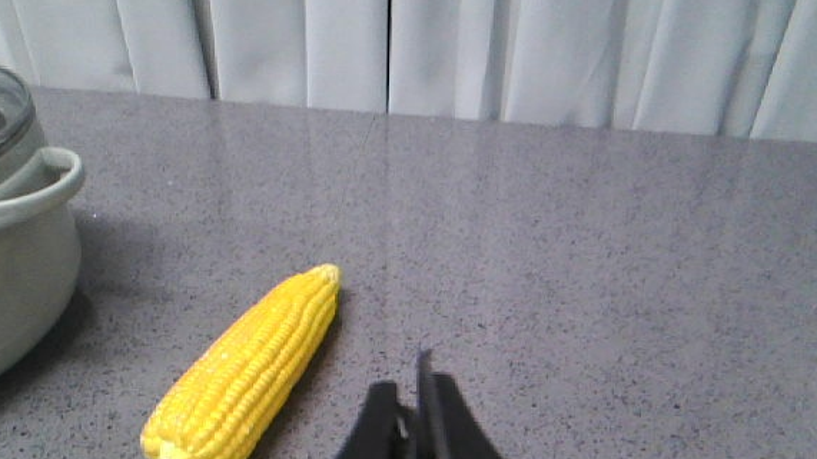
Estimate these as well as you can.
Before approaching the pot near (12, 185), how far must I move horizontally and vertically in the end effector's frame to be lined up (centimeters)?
left: 20.4, then down: 3.0
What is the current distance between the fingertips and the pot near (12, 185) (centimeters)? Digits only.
32.6
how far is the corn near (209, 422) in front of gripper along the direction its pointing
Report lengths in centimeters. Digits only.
18.5
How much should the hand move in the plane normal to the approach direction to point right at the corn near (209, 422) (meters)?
left: 0.094, then down: 0.127
